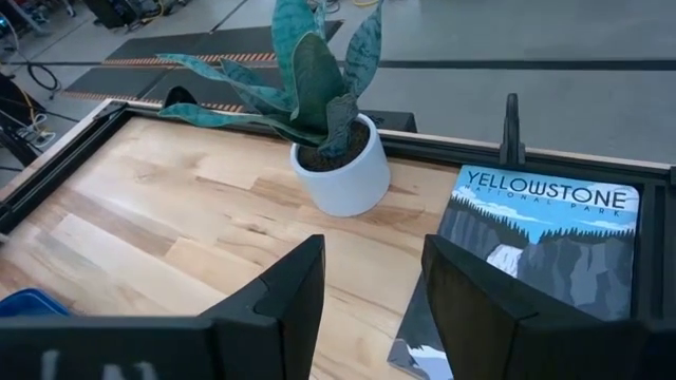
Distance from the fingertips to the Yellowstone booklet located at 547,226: 274 millimeters.
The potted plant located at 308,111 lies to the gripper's left.
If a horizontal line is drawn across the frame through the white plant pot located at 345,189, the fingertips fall below it.
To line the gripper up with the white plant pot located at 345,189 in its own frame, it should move 7 millimeters to the left and 66 millimeters down.
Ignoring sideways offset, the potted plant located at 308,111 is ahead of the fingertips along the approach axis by 186 millimeters.
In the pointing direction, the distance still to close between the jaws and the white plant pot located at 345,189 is 244 millimeters.
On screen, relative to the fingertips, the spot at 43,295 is lower.
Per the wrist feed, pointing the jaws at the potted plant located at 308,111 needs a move up.
